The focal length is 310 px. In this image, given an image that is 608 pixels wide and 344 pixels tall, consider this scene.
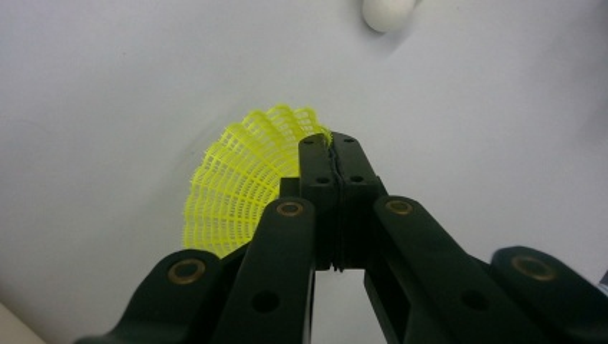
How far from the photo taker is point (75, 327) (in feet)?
0.463

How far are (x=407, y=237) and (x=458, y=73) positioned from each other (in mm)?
156

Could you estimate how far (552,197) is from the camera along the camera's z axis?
0.193 meters

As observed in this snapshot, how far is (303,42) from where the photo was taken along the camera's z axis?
170mm

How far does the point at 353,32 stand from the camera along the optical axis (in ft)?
0.578

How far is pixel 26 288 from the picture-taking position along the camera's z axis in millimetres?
139

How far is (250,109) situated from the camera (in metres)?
0.162

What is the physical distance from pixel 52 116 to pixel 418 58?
0.194m

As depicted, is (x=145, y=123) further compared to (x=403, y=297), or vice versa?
(x=145, y=123)

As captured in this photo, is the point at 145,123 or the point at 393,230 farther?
the point at 145,123

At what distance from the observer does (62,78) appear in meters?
0.147

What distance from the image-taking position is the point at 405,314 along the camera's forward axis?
0.225ft

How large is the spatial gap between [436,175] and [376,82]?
6.4 cm

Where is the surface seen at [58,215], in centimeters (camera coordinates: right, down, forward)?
(-11.4, 2.0, 14.3)

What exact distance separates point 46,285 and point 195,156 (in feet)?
0.287

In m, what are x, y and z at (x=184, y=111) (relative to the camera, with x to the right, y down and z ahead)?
(-0.060, -0.031, 0.156)

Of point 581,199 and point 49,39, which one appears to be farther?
point 581,199

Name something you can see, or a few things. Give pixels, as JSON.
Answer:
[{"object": "yellow shuttlecock", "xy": [237, 187]}]
